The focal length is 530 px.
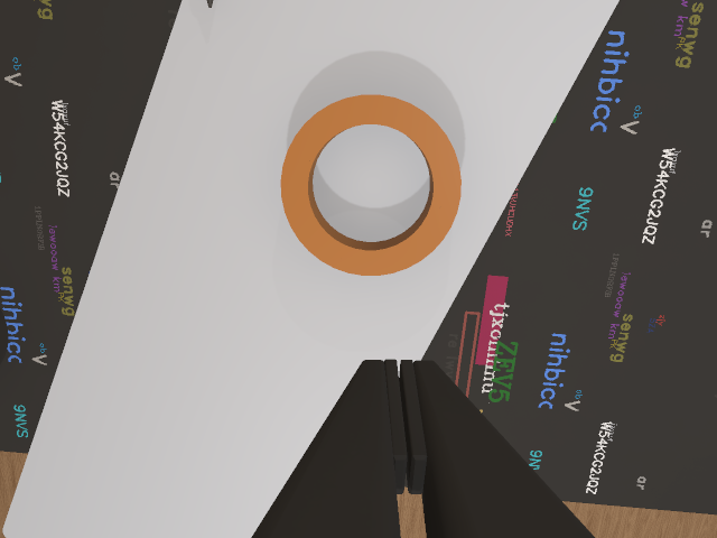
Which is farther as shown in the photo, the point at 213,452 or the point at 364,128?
the point at 213,452

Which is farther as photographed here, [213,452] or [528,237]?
[213,452]

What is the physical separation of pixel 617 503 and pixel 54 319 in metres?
0.438

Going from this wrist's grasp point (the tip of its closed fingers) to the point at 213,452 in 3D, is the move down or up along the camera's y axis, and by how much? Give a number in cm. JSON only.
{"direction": "down", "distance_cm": 11.8}

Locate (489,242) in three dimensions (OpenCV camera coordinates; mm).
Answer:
(87, -18, 355)

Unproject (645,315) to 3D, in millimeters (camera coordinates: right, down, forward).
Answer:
(196, 32, 365)

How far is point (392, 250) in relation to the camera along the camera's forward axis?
0.333 metres

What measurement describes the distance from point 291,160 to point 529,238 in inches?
6.40

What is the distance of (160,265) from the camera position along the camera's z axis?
1.202 feet

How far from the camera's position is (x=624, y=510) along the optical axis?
1.504 meters

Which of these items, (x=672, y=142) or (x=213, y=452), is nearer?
(x=672, y=142)

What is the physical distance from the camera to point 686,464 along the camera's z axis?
394 millimetres

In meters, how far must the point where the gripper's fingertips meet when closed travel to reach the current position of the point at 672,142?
0.312

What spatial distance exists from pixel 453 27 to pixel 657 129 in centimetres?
14.2

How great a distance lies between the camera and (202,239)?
0.360 meters

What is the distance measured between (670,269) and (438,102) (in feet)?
0.625

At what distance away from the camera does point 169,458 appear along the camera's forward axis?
0.408 metres

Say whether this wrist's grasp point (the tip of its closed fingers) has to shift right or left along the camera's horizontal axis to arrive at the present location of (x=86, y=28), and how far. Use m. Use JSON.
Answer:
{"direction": "left", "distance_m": 0.175}

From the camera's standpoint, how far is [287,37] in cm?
32.4

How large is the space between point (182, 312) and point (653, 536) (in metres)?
1.669

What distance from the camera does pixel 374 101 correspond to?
309 millimetres

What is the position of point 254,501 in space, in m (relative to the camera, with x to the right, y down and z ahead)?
(-0.081, 0.181, 0.415)

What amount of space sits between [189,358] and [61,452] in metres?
0.134

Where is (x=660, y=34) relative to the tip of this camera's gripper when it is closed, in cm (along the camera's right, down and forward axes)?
(17.2, -16.1, 21.2)

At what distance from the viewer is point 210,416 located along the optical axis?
15.61 inches
